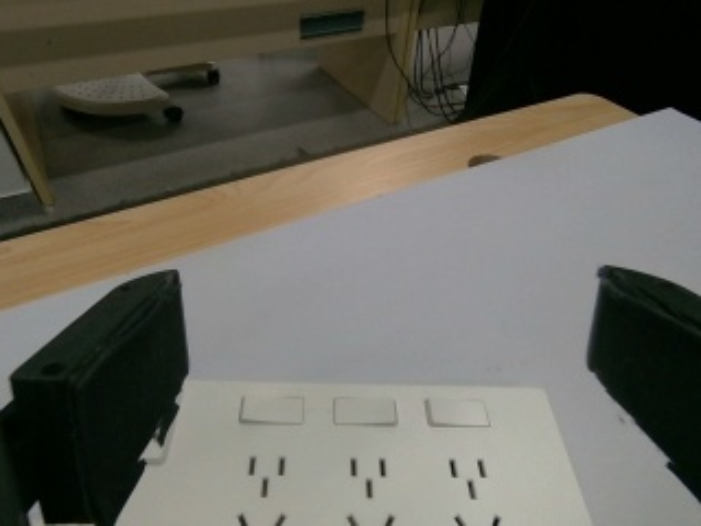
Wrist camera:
Prompt: For the log: distance between the surface at 537,246 and the power strip at 364,461? In meters, please.
Response: 0.226 m

Prompt: Where along the depth axis is the power strip at 364,461, counting from the camera? In meters, please.
Response: 0.210 m

Prompt: Please estimate how far the surface at 88,489 lies from the surface at 345,110. In meters, please.
Response: 1.832 m

Prompt: the camera and the surface at 592,253 more than 0.5 m apart? Answer yes or no.
Response: no

Prompt: Please report the distance between the lens and the surface at 518,307. In meters, please.
Response: 0.316 m

Prompt: What's the range from the camera to the surface at 675,391? In meters, please.
Response: 0.076 m

Prompt: What's the spatial distance between the surface at 592,253 and the surface at 401,242? In meters, please.
Response: 0.144 m

